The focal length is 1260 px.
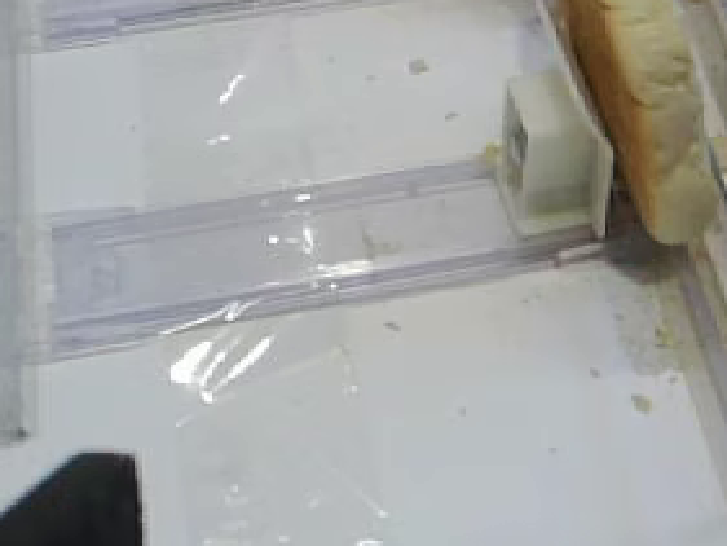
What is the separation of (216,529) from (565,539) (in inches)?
3.09

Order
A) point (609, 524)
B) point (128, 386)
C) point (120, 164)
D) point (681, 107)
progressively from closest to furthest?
point (681, 107) → point (609, 524) → point (128, 386) → point (120, 164)

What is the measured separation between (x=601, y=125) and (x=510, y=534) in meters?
0.09

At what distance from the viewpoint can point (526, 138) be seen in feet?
0.96

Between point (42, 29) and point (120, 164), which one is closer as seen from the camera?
point (120, 164)

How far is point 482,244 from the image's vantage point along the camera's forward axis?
0.33m

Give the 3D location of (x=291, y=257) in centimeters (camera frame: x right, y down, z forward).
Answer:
(-1.8, -0.4, 32.6)

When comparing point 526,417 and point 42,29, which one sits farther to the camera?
point 42,29

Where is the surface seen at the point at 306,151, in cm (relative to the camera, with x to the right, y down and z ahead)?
(-1.5, -3.3, 34.4)

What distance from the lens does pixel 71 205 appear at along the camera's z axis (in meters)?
0.34

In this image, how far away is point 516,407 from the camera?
0.30 metres

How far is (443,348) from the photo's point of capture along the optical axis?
0.31 meters

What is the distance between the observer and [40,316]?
32.1 centimetres

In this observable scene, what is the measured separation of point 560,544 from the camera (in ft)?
0.93

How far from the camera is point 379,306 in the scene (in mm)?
317

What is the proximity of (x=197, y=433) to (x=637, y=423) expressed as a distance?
0.340 ft

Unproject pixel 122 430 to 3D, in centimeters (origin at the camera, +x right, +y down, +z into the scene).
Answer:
(-5.6, 3.7, 30.3)

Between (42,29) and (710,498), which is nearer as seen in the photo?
(710,498)

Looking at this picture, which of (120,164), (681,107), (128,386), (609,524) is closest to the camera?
(681,107)

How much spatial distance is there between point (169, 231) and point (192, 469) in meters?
0.07

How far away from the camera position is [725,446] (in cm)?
29.2

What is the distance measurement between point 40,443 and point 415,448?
0.287ft

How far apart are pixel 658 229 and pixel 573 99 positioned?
35 millimetres
